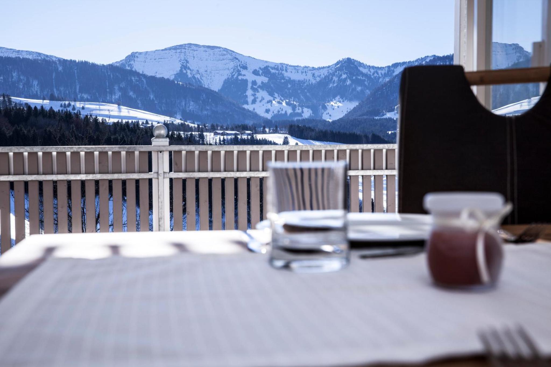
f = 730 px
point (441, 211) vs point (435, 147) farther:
point (435, 147)
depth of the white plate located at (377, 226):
1.07m
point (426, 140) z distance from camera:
1.34m
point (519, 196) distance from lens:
1.31m
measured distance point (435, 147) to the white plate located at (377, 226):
0.32m
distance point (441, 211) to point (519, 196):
0.48m
